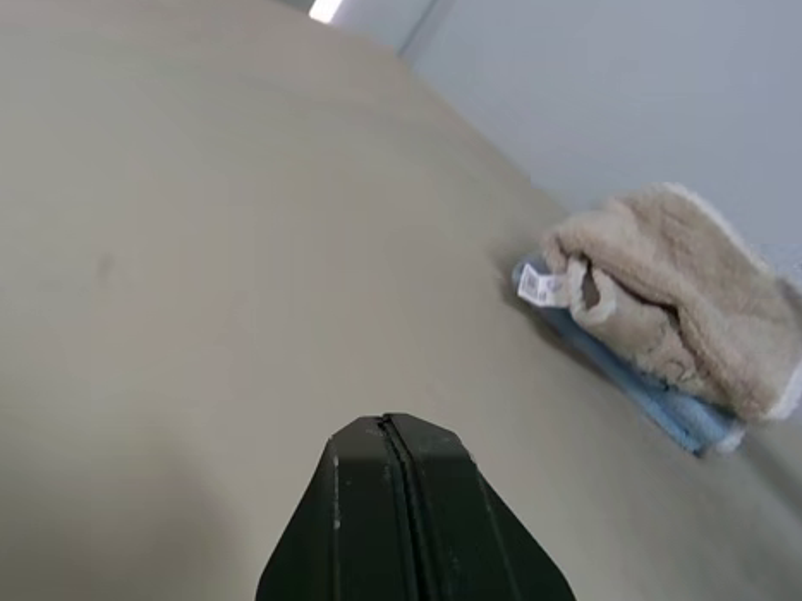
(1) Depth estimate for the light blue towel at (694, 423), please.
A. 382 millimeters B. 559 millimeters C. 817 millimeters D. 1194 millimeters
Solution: A
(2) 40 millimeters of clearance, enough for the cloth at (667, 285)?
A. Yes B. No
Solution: B
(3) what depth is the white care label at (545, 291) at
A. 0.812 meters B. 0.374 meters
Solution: B
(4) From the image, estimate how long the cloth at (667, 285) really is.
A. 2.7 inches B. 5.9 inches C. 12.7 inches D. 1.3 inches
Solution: B
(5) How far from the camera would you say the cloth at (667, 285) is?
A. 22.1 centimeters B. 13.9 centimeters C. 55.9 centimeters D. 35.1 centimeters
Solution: D
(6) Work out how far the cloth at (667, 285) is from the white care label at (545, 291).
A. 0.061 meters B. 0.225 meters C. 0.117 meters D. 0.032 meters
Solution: A
